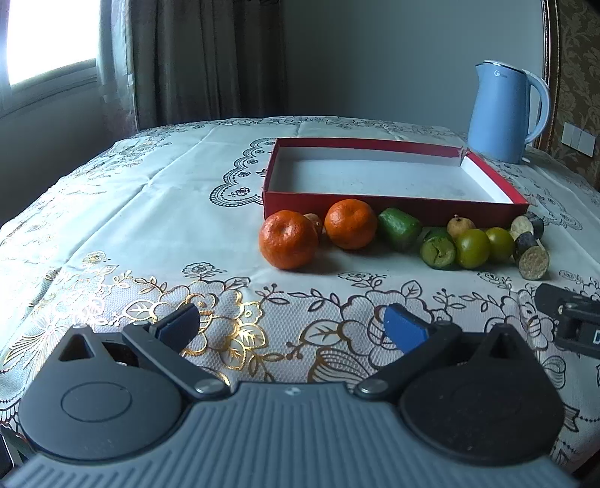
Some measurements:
Which one is deeper in the image, the tabletop at [150, 210] or the empty red tray at [390, 150]? The empty red tray
Calculate the distance from point [479, 443] to the tabletop at [150, 210]. Answer in cm. Approximately 34.5 cm
Next, the distance between the empty red tray at [390, 150] and point [96, 128]. Answer in cm. Approximately 90.2 cm
Point [265, 32] — depth, in cm? Approximately 108.6 cm
